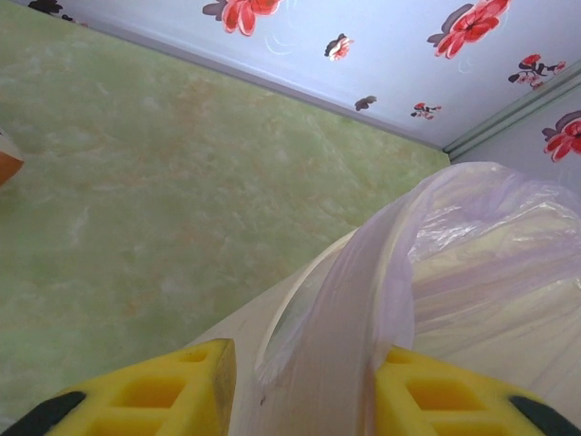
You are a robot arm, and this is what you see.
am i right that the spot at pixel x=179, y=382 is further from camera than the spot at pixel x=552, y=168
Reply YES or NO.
NO
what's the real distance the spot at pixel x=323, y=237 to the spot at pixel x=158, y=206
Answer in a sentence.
The distance is about 22.2 centimetres.
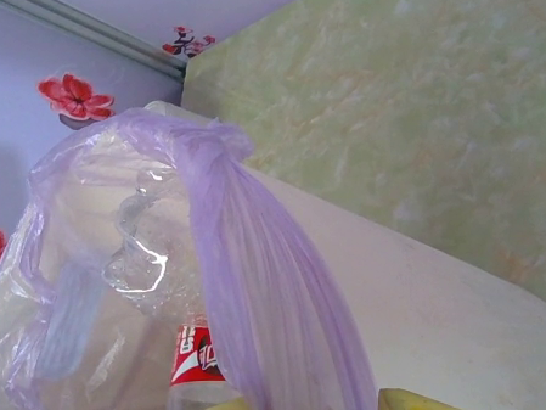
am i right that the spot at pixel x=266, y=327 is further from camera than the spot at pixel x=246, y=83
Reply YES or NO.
NO
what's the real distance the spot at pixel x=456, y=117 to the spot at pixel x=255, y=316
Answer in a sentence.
The distance is about 37.1 centimetres.
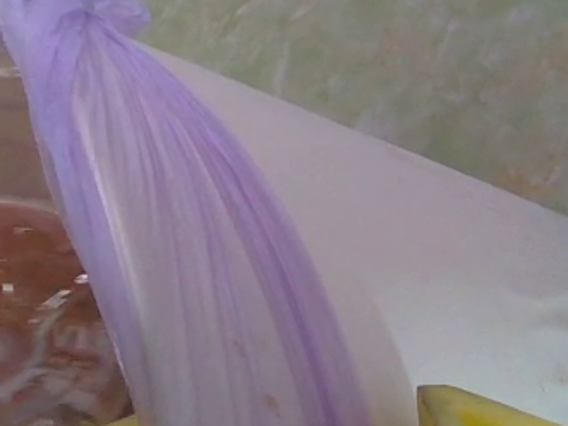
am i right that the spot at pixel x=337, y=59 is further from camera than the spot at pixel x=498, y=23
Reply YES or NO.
YES
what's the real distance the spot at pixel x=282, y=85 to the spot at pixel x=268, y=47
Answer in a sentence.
The distance is about 3.8 centimetres.
